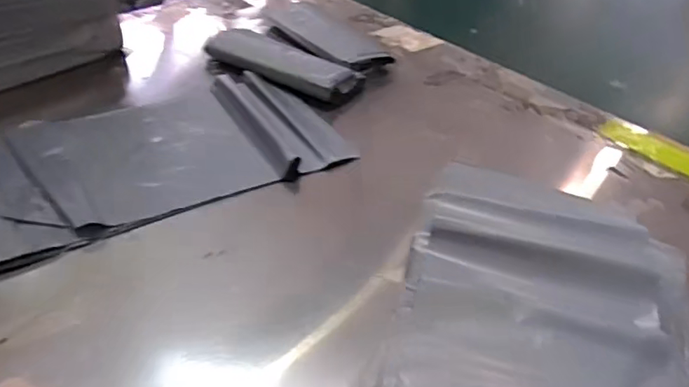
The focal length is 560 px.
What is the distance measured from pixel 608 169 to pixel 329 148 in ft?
1.757

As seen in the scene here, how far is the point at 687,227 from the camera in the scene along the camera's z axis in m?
0.975

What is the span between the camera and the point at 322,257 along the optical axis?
2.920 feet

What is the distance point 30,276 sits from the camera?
0.737 meters

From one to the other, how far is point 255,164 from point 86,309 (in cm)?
36.9

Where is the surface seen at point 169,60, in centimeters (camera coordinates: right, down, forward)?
(-43.6, -33.2, 138.8)

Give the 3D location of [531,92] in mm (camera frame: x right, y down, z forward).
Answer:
(430, -232, 1276)

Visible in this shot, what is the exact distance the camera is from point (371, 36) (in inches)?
57.81

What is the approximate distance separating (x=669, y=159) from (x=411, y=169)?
54.9cm

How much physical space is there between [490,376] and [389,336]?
0.428ft

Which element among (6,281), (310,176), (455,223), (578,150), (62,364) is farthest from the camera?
(578,150)

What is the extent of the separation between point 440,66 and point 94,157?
79.8 centimetres

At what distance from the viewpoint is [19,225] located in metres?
0.802

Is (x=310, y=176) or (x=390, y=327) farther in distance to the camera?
(x=310, y=176)

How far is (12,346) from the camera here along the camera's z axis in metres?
0.652

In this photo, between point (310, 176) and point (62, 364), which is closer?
point (62, 364)

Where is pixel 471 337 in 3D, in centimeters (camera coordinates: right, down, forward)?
(16.0, 18.2, 70.4)

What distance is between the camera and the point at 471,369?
26.36 inches

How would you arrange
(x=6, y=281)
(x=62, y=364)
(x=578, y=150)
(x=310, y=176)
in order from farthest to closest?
(x=578, y=150) → (x=310, y=176) → (x=6, y=281) → (x=62, y=364)

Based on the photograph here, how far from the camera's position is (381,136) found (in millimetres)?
1101

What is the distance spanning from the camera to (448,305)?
73.9 centimetres

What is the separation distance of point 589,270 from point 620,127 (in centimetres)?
53.0

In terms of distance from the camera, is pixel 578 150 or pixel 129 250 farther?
pixel 578 150
